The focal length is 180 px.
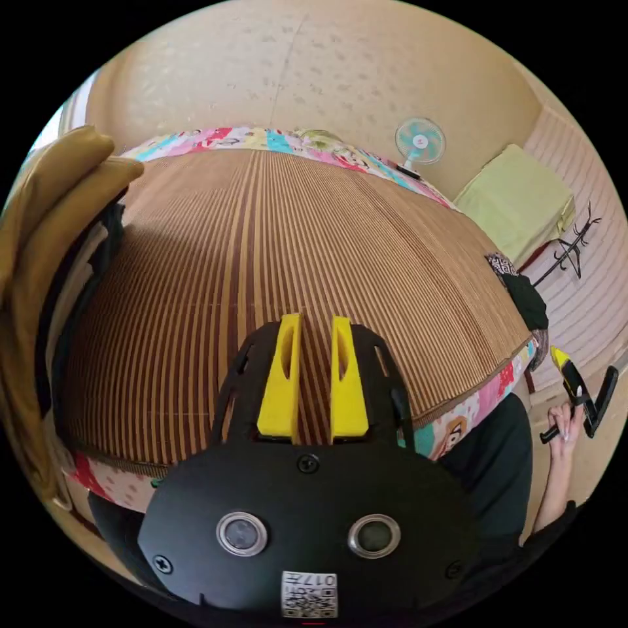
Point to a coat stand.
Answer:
[572,252]

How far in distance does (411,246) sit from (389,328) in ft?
0.861

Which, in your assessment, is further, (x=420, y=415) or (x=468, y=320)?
(x=468, y=320)

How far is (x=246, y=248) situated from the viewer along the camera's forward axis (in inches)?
9.15

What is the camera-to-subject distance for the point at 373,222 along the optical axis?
381mm

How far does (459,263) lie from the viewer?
429mm

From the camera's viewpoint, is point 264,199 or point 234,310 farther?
point 264,199

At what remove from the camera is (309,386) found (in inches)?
6.38

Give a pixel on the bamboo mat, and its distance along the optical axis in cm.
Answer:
[275, 248], 24.8 cm

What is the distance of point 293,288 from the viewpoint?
0.218m

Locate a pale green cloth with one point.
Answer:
(520,196)

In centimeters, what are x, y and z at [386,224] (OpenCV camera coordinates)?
(17.2, -23.4, 39.7)

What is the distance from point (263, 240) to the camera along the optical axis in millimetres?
251

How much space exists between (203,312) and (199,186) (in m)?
0.347

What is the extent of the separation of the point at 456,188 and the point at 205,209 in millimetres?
2601

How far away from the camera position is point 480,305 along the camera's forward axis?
0.350 meters

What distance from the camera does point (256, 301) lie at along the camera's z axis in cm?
19.3

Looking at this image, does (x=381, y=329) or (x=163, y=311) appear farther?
(x=381, y=329)

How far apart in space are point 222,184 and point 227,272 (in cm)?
29.7

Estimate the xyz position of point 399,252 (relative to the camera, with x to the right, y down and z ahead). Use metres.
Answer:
(0.168, -0.137, 0.338)
